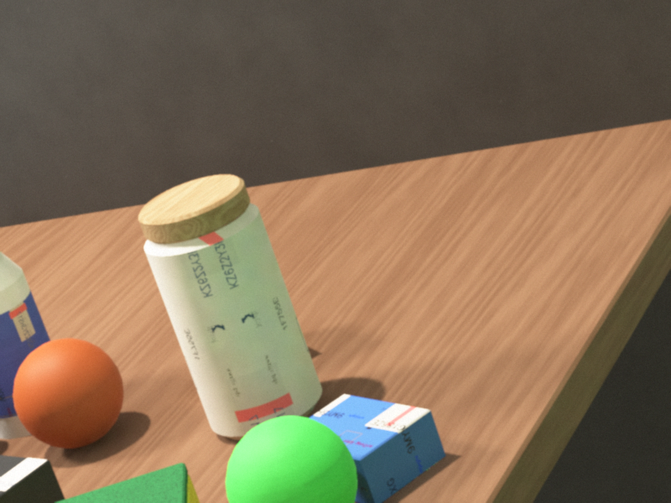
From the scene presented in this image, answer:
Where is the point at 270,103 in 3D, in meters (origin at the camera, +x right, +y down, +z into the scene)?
(-0.049, -0.112, 1.668)

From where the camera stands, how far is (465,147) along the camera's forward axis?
1.619 m

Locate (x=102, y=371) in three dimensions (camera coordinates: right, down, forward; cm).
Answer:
(-13.9, 7.2, 130.9)

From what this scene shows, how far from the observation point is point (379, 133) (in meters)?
1.642

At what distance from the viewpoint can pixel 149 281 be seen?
157.8cm

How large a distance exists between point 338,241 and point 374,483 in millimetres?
418

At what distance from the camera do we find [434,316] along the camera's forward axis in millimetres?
1348

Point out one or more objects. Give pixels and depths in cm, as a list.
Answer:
- jar (229, 304): 122.7 cm

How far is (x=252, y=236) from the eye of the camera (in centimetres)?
122.9

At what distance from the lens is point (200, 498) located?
121.2 cm

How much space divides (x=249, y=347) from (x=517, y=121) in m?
0.426

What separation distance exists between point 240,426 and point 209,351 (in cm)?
4.9

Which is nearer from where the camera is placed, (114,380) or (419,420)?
(419,420)

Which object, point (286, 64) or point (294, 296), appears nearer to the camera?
point (294, 296)

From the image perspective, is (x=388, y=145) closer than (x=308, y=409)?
No

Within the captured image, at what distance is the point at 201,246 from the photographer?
3.986ft

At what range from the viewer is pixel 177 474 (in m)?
1.157

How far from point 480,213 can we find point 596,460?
29.6 centimetres
